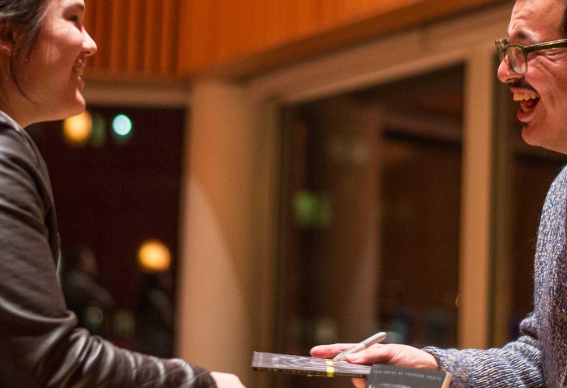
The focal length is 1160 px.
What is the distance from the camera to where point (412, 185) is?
5.27m

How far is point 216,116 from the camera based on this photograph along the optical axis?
18.5 ft

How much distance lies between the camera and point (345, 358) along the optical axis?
224 cm

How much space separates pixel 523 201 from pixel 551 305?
2240 millimetres

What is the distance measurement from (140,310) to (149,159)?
761 mm

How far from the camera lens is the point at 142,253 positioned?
19.5 feet

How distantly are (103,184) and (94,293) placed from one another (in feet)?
1.80

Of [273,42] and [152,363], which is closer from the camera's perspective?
[152,363]

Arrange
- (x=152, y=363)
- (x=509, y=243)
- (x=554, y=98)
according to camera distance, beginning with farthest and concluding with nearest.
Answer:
(x=509, y=243), (x=554, y=98), (x=152, y=363)

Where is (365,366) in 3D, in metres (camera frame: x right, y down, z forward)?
(0.14, 0.30, 2.03)

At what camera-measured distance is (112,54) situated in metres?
5.55

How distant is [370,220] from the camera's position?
5.50 metres

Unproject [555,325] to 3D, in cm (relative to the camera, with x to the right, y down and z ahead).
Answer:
(50, 24, 216)

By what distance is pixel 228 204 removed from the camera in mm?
5604

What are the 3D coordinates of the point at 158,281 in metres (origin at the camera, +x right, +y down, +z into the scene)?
(-0.63, 0.44, 5.94)

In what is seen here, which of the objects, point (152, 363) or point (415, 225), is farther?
point (415, 225)

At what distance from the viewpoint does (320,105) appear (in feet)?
18.5

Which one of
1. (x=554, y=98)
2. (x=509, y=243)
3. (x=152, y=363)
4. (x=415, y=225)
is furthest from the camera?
(x=415, y=225)

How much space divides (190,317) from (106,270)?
0.55 meters

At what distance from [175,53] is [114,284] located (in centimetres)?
121

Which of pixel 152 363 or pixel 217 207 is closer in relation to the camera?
pixel 152 363

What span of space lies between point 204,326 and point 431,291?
1167 mm

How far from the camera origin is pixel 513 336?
14.2 ft
